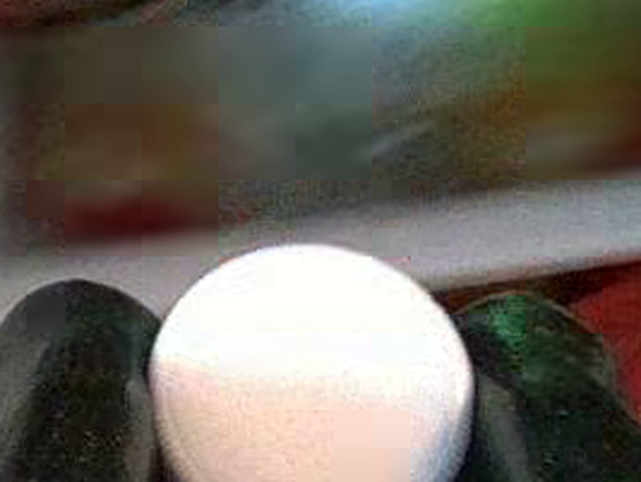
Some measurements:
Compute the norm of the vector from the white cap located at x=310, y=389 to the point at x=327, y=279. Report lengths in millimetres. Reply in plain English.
approx 10 mm
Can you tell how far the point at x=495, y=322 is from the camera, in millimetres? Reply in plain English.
I'd estimate 90 mm.
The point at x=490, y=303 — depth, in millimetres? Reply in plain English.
Around 94 mm.
